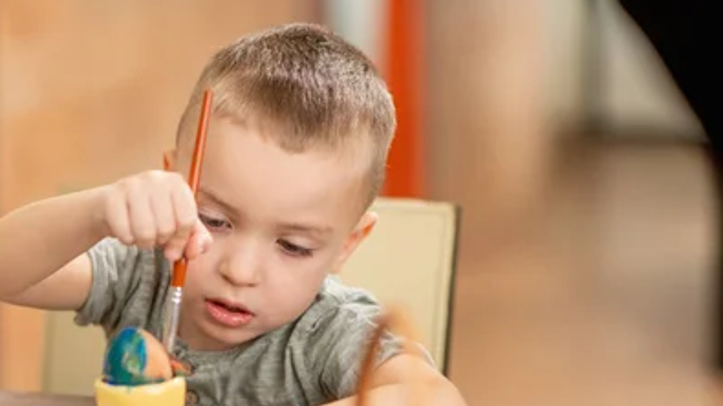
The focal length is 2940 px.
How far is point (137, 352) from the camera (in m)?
1.715
